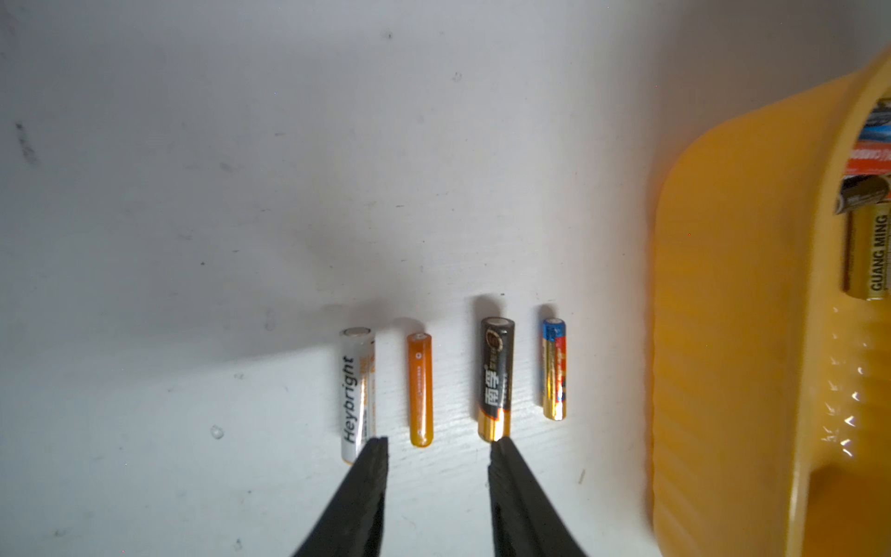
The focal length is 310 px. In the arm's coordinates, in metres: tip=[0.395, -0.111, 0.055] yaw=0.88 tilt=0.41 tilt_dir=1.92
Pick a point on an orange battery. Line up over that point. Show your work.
Orange battery: at (420, 386)
Going straight down, the gripper lands at: (424, 395)
Offset right in the image ≈ -0.002 m
Offset up in the image ≈ 0.004 m
Image right, in the arm's axes = (cos(yaw), sin(yaw)) = (cos(0.88), sin(0.88)) = (0.637, 0.771)
Image up, in the arm's axes = (-sin(yaw), cos(yaw)) = (-0.771, 0.637)
Move = offset right × image right + offset up × image up = -0.002 × (0.637, 0.771) + 0.004 × (-0.771, 0.637) = (-0.004, 0.001) m
Goal = tip + move = (0.395, -0.111) + (-0.004, 0.001) = (0.391, -0.110) m
Distance to move = √((-0.004)² + 0.001²) = 0.004 m
Lined up already (within 0.02 m)? 0.004 < 0.02, so yes
